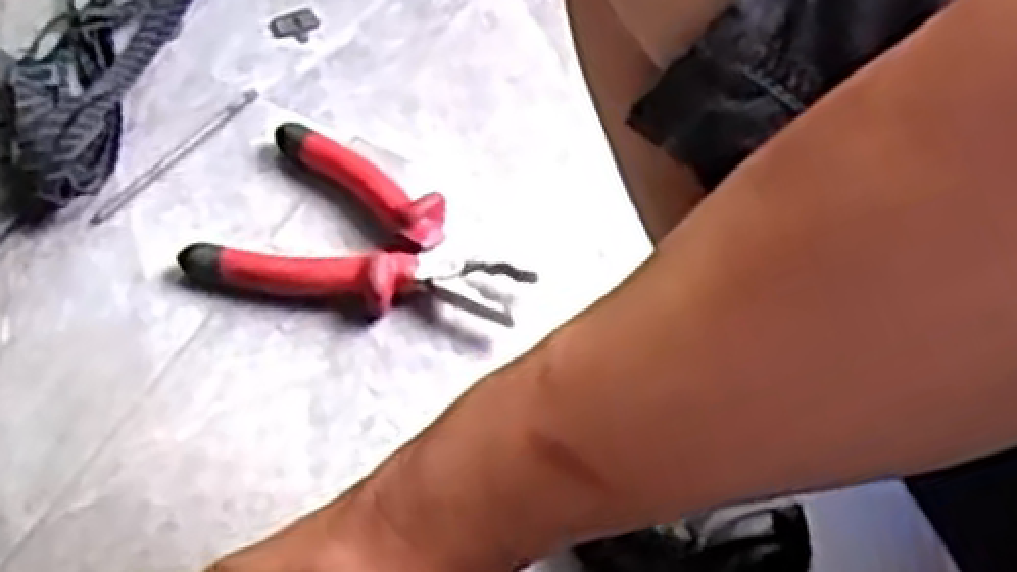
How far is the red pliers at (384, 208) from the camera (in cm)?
80.8
